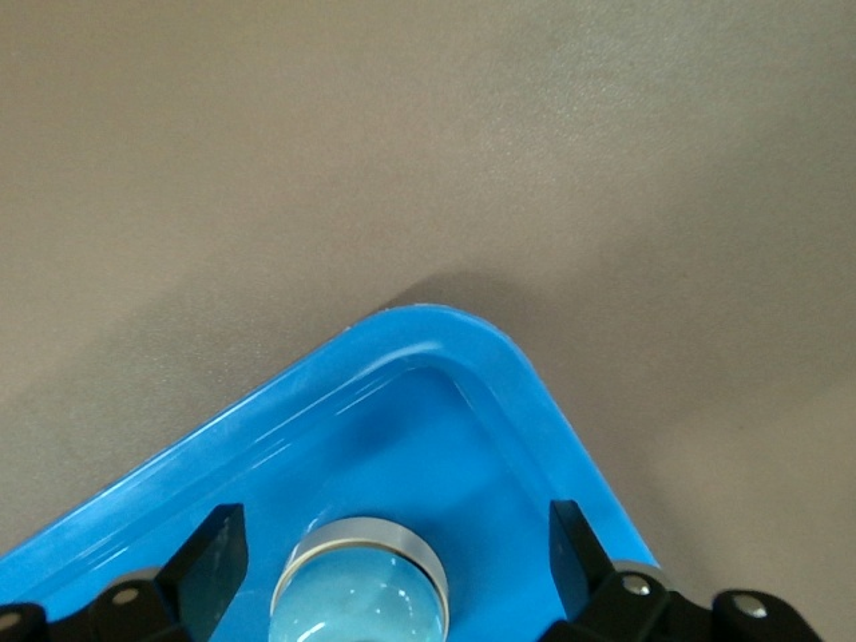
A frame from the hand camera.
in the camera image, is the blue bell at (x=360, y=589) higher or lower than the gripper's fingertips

The blue bell at (x=360, y=589) is lower in the camera image.

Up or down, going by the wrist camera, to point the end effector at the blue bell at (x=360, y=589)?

Looks like down.

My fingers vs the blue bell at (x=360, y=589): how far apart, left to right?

Just about 1.1 cm left.

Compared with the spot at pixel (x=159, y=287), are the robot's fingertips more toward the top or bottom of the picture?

The robot's fingertips are closer to the bottom edge than the spot at pixel (x=159, y=287).

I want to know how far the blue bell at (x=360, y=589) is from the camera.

It's 15.9 cm away.

